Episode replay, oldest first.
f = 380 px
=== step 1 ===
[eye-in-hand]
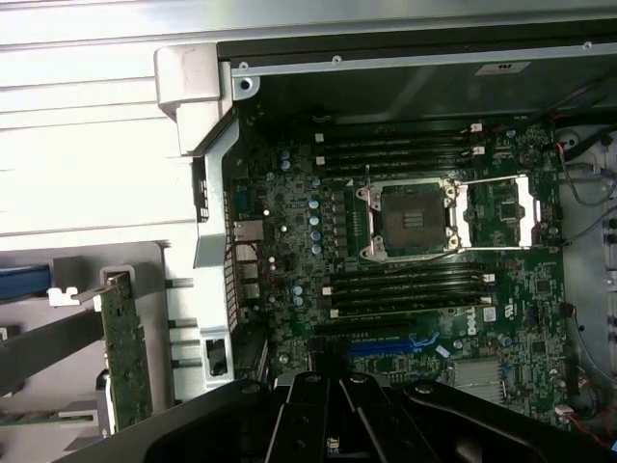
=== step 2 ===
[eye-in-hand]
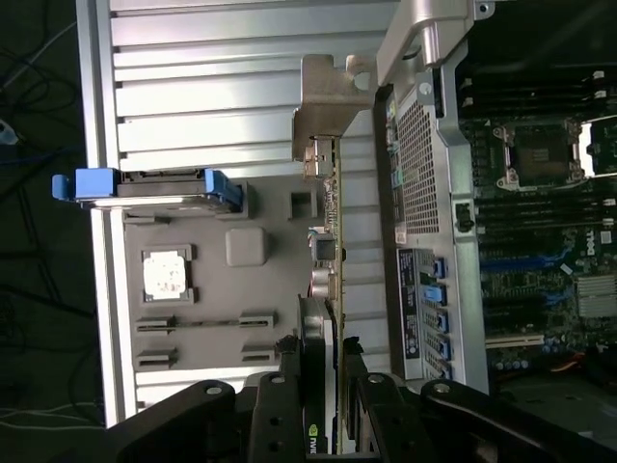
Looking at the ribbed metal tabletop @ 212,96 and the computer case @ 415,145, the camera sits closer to the computer case.
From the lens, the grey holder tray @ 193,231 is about 417 millimeters away.
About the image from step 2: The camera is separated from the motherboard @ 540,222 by 410 millimeters.
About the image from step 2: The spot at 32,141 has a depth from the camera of 1248 millimeters.
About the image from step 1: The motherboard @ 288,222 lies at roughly 351 millimeters from the camera.
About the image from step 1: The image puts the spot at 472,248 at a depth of 346 millimeters.
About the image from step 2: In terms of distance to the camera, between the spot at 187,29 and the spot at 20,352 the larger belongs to the spot at 20,352.
